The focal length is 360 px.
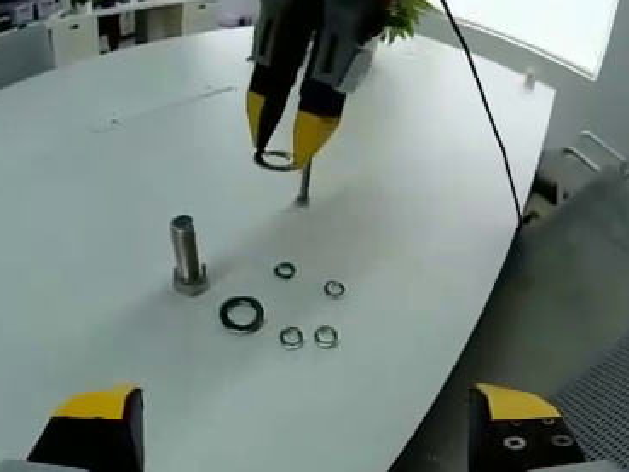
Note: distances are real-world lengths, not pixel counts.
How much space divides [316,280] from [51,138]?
0.49m

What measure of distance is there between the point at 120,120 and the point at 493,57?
2.55 m

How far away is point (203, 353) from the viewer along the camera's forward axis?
242 millimetres

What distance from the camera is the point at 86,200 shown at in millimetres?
353

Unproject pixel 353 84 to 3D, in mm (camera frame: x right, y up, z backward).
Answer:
(26, 97, -216)

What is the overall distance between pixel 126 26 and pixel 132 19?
0.248ft

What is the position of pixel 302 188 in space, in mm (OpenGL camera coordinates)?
(-12, 51, -384)

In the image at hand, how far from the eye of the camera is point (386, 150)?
527 mm

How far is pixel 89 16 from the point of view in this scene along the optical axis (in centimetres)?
178.8

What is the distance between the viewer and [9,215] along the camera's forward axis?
0.31 meters

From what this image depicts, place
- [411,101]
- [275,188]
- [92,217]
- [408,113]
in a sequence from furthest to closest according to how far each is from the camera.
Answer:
[411,101] > [408,113] > [275,188] > [92,217]

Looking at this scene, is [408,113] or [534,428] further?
[408,113]

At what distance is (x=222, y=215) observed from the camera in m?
0.36

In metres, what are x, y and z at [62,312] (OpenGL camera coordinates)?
(-0.207, -0.064, -0.241)

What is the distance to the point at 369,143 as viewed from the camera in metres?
0.54

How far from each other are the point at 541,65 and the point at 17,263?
2806mm

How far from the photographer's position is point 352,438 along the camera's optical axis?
20.9 centimetres

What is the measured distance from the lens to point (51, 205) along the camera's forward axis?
0.34 meters

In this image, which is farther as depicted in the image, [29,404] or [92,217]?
[92,217]

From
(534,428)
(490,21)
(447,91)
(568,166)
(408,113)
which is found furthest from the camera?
(490,21)

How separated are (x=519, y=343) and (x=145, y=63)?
0.98 meters

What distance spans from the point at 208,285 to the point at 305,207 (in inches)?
5.78

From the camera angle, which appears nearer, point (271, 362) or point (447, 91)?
point (271, 362)
